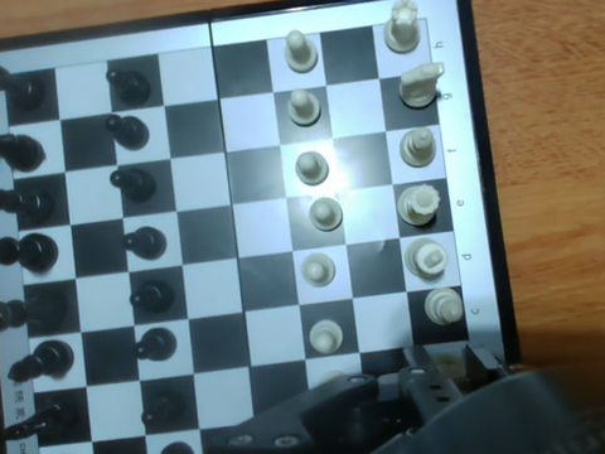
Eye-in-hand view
Question: Next, the distance between the spot at (98,134) and the spot at (483,204).
[A] 89 millimeters [B] 305 millimeters [C] 165 millimeters
Answer: [C] 165 millimeters

Question: Is the camera more than 200 millimeters away from the spot at (112,227)?
[A] Yes [B] No
Answer: [A] Yes

Question: Find the distance between the spot at (585,286) and the spot at (14,29).
[A] 142 millimeters [B] 281 millimeters
Answer: [B] 281 millimeters

Question: Distance, the spot at (130,63) to the spot at (282,97)?
[A] 67 millimeters [B] 381 millimeters [C] 213 millimeters [D] 119 millimeters
Answer: [A] 67 millimeters

